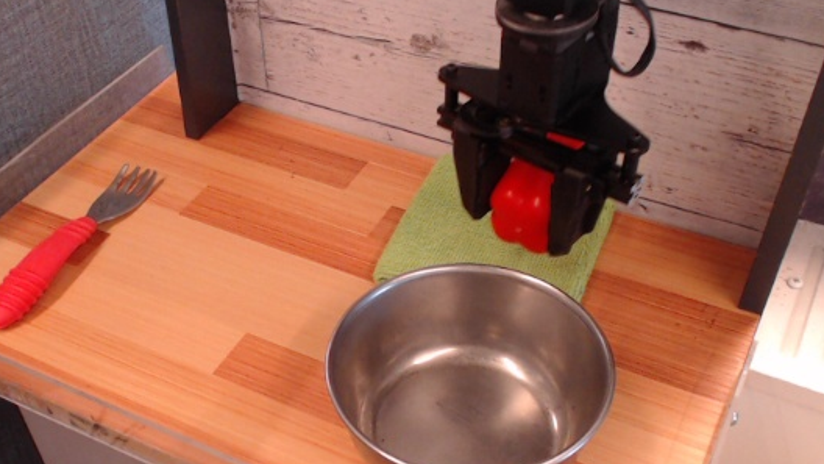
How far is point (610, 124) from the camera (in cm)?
39.3
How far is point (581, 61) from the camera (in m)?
0.387
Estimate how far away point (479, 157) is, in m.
0.433
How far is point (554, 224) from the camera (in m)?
0.421
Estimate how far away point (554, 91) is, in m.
0.382
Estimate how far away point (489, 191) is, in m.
0.456
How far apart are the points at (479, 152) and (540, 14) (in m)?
0.080
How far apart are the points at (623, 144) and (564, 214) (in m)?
0.043
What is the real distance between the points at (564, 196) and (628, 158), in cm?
3.2
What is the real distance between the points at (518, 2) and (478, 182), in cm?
9.7
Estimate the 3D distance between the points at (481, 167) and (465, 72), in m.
0.044
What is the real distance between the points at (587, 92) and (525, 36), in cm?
5.5
